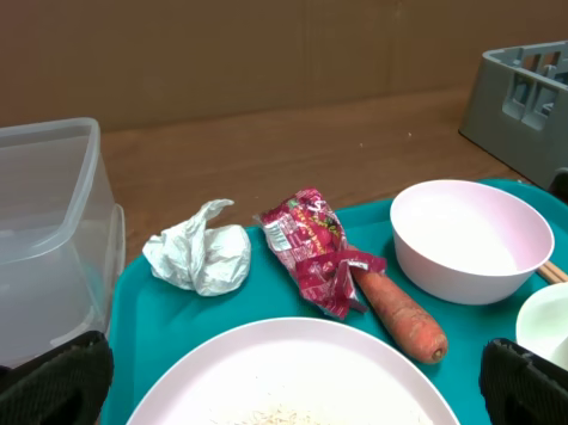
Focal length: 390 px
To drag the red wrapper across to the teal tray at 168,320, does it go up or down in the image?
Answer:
Down
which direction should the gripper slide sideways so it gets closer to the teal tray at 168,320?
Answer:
Left
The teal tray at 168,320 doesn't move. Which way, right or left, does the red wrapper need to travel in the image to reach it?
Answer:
Left
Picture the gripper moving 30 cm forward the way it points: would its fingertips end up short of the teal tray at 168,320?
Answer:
No
